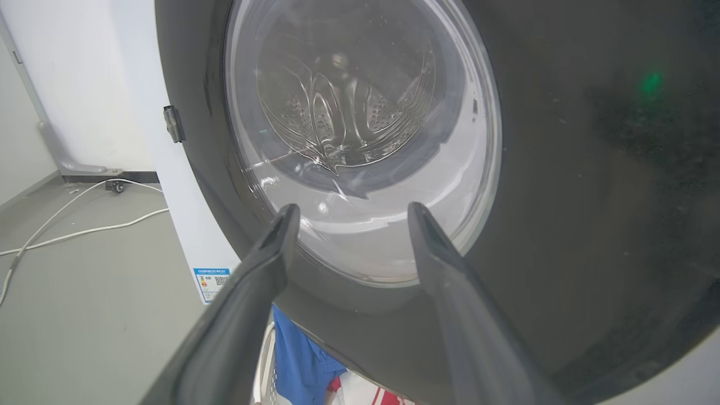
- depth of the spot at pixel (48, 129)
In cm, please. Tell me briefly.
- Close to 91.3 centimetres.
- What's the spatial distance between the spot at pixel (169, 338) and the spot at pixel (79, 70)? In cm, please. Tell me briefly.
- Best guess: 89.0 centimetres.
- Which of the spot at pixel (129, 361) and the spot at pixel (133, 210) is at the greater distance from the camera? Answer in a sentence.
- The spot at pixel (133, 210) is further.
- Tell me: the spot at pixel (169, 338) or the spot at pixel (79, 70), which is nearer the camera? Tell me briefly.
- Closer: the spot at pixel (169, 338)
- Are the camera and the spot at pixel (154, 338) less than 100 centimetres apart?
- Yep
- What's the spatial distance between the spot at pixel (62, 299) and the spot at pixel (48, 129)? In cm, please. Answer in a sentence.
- The distance is about 67.5 centimetres.
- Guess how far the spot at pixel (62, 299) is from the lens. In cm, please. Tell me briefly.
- Around 62.4 centimetres.
